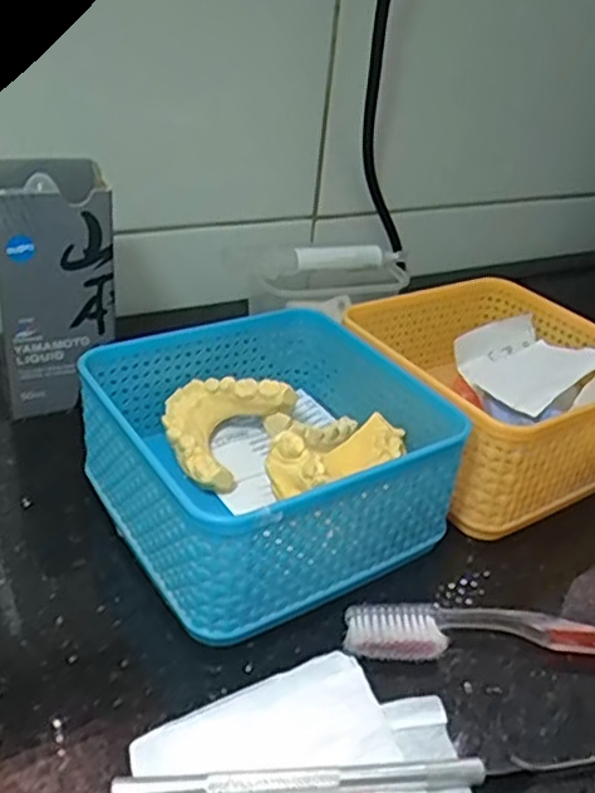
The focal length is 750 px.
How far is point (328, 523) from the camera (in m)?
0.30
